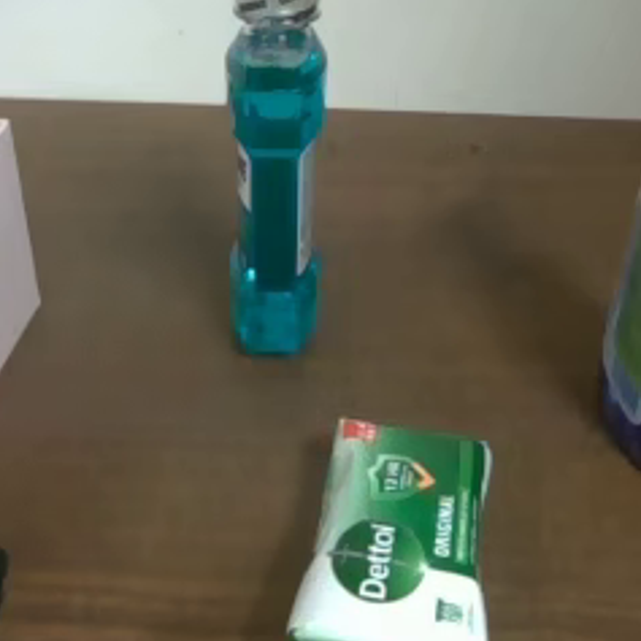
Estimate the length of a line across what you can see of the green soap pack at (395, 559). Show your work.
Physical span: about 4.8 cm
Opposite edges: (315, 546), (476, 572)
Span in pixels = sqrt((476 - 315)^2 + (572 - 546)^2) = 163 px
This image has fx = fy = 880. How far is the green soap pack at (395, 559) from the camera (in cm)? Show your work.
Depth = focal length * physical span / span in pixels = 880 * 4.8 / 163 = 25.9 cm
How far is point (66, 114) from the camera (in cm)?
59.4
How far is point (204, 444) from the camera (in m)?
0.337
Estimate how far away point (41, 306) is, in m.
0.407
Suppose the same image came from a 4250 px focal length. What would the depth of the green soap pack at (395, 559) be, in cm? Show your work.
Depth = focal length * physical span / span in pixels = 4250 * 4.8 / 163 = 125.2 cm
